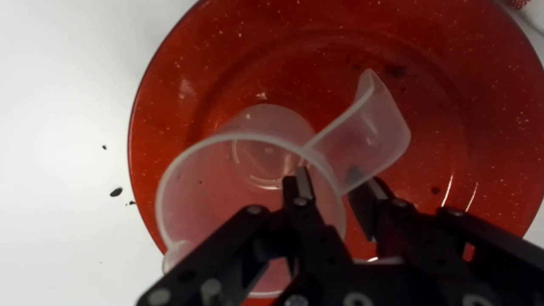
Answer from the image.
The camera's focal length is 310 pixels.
Question: What's the camera depth reading for the flat handle seen at [374, 136] (millimetres)?
Answer: 166 mm

Question: I wonder if the point at [49, 284] is further away from the camera than the point at [152, 186].
Answer: yes

Question: Which one is closer up, the point at [500, 224] or the point at [43, 190]?
Answer: the point at [500, 224]

Question: The flat handle seen at [374, 136] is how far from the point at [162, 102] (millimetres)?
Answer: 123 mm

Question: how far past the point at [398, 162] is the point at [70, 290], depth-wise
Measure in millimetres.
Answer: 90 mm

